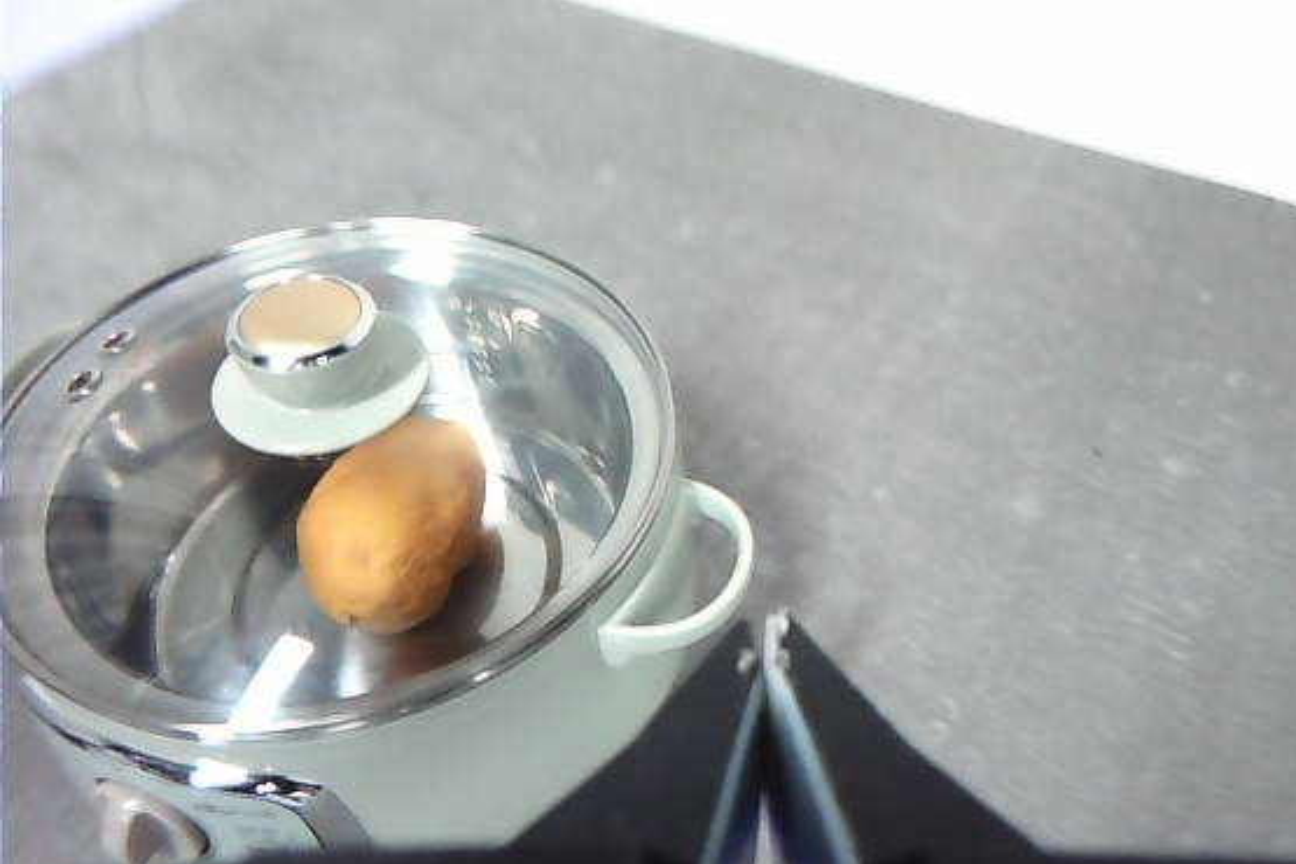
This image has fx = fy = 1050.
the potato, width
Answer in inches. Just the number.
2.5

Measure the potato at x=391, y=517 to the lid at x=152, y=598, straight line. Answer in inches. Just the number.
3.8

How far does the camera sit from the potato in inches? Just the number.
15.7

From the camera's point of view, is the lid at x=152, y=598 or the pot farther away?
lid

